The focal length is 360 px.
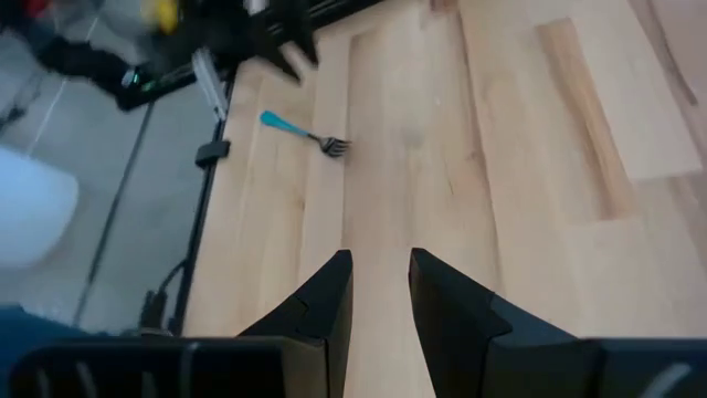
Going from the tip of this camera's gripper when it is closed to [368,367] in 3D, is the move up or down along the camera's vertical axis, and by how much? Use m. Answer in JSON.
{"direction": "down", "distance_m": 0.114}

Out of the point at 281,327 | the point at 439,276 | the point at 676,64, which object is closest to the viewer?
the point at 281,327

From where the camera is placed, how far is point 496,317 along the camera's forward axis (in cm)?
6.6

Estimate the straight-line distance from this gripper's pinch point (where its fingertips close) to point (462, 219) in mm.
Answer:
205

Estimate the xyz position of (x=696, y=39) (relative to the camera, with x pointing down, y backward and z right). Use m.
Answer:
(-0.122, -0.269, 0.262)

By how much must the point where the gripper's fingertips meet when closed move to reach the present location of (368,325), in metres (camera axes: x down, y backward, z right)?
(0.085, -0.187, 0.004)

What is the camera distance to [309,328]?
0.202 feet

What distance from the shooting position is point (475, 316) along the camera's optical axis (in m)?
0.07

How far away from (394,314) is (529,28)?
0.970 ft

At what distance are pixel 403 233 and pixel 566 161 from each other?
0.461 feet

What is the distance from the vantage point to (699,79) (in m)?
0.26

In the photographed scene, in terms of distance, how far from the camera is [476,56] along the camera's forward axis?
0.36 m

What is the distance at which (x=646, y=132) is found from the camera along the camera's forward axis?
259mm

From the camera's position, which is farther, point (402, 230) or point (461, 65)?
point (461, 65)

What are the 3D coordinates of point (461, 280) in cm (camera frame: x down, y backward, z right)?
(1.9, -8.4, 2.6)

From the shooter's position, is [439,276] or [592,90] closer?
[439,276]

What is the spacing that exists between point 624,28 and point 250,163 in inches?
15.70

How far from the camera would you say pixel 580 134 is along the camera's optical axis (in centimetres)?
28.0

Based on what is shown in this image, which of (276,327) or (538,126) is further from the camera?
(538,126)

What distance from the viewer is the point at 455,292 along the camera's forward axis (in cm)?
7.7

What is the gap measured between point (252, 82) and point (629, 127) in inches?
17.64

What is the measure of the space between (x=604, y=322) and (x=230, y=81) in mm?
539

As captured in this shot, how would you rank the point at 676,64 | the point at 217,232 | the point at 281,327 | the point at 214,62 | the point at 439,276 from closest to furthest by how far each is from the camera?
the point at 281,327 < the point at 439,276 < the point at 676,64 < the point at 217,232 < the point at 214,62

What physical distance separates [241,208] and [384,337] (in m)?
0.23

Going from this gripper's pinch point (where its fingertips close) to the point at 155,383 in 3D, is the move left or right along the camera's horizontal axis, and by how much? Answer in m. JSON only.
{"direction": "left", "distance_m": 0.031}

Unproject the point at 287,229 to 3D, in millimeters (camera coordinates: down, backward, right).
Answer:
(30, -378, -66)

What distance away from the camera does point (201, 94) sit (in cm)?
57.0
